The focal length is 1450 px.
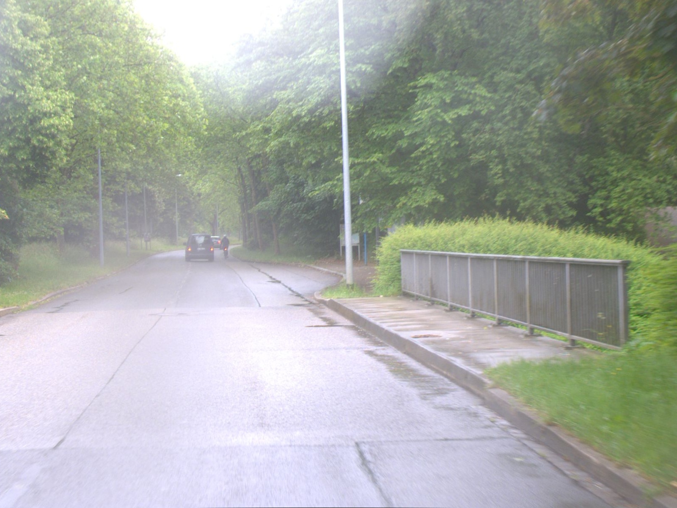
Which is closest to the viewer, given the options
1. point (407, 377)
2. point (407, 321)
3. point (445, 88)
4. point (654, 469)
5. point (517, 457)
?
point (654, 469)

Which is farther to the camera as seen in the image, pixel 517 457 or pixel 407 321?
pixel 407 321

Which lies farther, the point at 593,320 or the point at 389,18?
the point at 389,18

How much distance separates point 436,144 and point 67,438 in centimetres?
2554

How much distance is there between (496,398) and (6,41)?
32.1 m

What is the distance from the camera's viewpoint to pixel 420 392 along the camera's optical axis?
45.8 ft

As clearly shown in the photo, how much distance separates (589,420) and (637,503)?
188 cm

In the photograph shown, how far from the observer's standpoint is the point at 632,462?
28.9ft

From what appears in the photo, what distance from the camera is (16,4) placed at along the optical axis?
42.6m

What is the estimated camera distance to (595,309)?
1569 cm

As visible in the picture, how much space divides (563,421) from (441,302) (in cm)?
1615

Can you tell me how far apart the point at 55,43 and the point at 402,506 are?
39.0 meters

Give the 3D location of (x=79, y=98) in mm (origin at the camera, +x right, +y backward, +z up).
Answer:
(-7533, -42050, 4496)

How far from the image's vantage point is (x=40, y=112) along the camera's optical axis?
136ft

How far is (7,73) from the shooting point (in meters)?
42.0

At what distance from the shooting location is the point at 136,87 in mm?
50909

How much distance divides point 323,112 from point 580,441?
2917 cm

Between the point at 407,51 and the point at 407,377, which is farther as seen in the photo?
the point at 407,51

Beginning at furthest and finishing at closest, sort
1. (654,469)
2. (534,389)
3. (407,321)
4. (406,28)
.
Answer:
(406,28)
(407,321)
(534,389)
(654,469)

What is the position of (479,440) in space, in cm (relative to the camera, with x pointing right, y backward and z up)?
(105, -1087, -139)

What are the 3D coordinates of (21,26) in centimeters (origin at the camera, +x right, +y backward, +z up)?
(-928, -4232, 661)

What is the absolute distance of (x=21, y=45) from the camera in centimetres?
4213

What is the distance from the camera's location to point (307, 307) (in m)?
30.9
